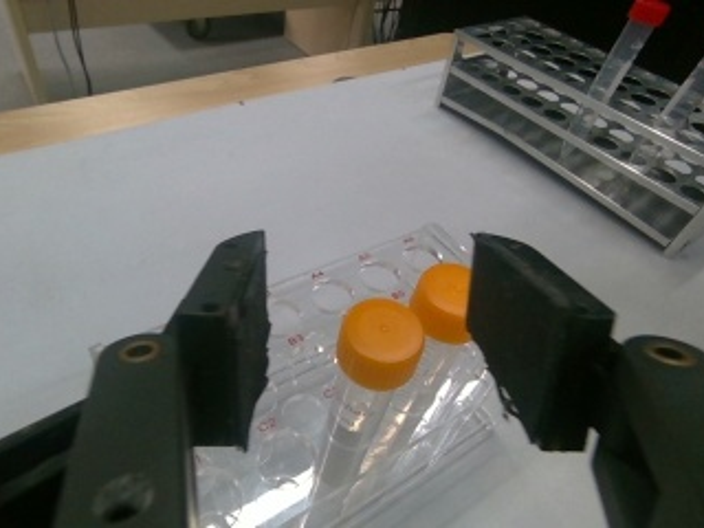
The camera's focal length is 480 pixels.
the spot at (590, 95) range from camera	361 millimeters
the spot at (691, 86) range from camera	337 millimeters
the spot at (443, 496) range from camera	210 millimeters
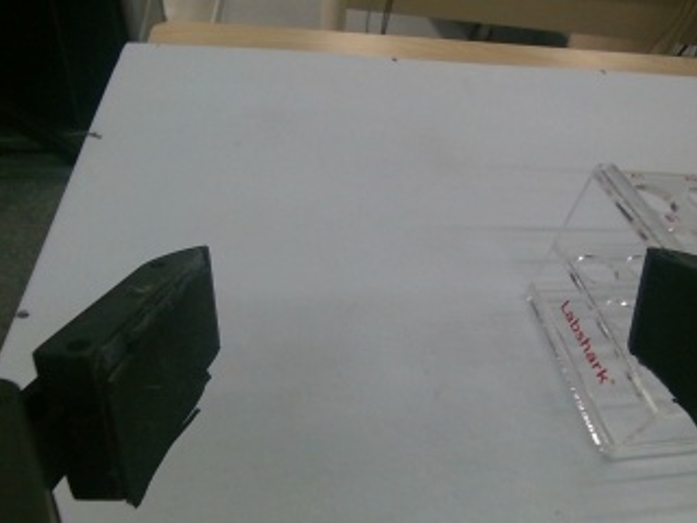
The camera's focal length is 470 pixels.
the spot at (512, 282) range from camera	222 millimeters
the spot at (637, 131) range from camera	346 millimeters
the spot at (7, 321) range from camera	946 millimeters
